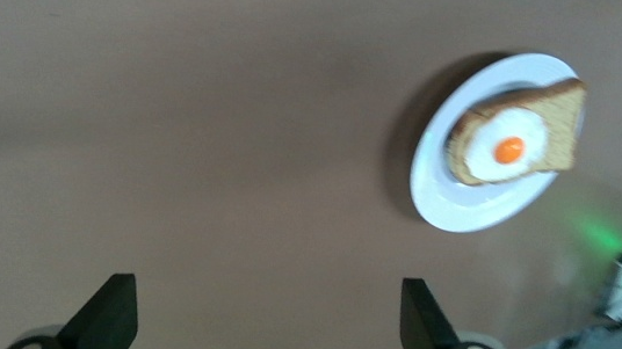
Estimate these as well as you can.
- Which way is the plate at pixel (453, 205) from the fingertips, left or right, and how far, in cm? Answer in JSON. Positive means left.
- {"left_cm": -18.6}
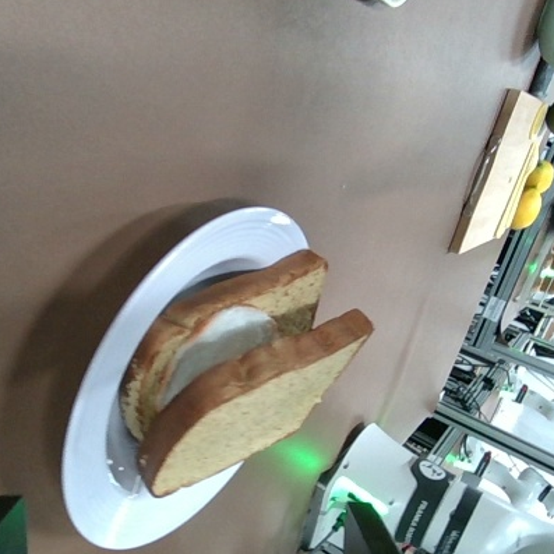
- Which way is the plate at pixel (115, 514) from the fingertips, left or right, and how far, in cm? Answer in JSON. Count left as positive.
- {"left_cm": 4.9}
